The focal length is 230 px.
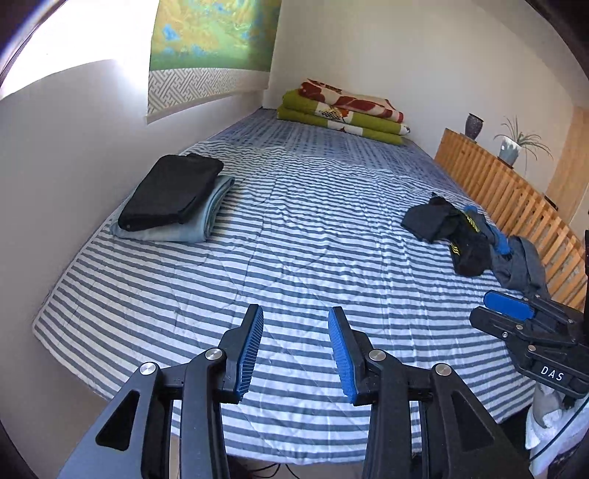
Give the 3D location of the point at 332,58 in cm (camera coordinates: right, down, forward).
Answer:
(32.8, -164.8, 145.8)

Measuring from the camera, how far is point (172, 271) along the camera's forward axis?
0.388m

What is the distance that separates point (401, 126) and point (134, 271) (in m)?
1.793

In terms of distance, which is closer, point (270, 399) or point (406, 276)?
point (270, 399)

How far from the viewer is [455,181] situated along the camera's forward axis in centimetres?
110.8

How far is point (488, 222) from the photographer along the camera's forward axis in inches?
29.89

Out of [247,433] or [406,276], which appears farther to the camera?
[406,276]

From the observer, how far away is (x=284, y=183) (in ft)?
2.222

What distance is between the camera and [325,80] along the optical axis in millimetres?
1606

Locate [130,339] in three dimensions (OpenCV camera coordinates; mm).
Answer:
(-266, 146, 278)

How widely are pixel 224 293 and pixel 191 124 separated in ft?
2.537

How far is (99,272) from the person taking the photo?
349 millimetres

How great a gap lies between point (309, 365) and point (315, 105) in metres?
1.615

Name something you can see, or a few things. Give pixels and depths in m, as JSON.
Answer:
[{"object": "folded pale blue cloth", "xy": [206, 214], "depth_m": 0.472}, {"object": "bed", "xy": [295, 240], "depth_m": 0.497}]

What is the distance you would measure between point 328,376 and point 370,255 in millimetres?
284

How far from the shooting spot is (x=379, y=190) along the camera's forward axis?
2.405 ft

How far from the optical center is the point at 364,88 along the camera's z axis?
1.594 metres

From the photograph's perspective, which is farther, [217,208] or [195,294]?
[217,208]
